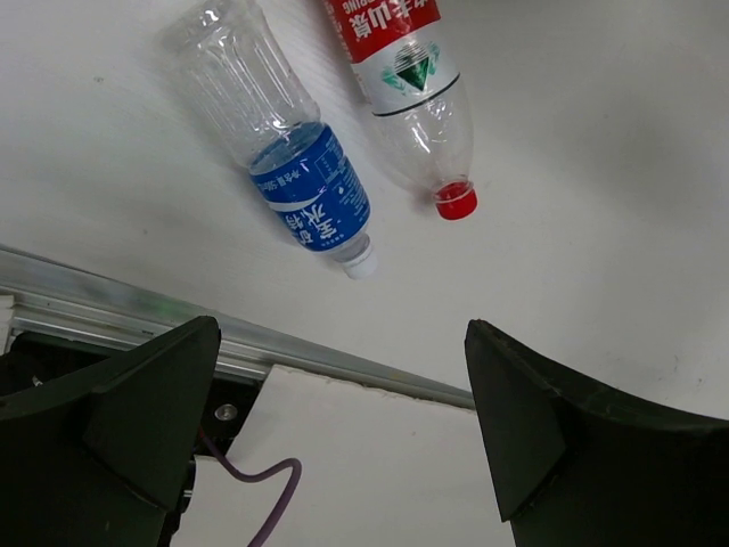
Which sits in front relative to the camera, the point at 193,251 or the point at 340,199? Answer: point at 340,199
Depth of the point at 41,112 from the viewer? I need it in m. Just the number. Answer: 0.279
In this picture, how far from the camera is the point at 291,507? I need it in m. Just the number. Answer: 0.516
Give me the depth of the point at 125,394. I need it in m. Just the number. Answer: 0.091
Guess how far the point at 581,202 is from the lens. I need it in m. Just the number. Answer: 0.429
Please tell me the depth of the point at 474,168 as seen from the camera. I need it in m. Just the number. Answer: 0.381
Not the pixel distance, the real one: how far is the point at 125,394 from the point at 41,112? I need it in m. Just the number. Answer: 0.273
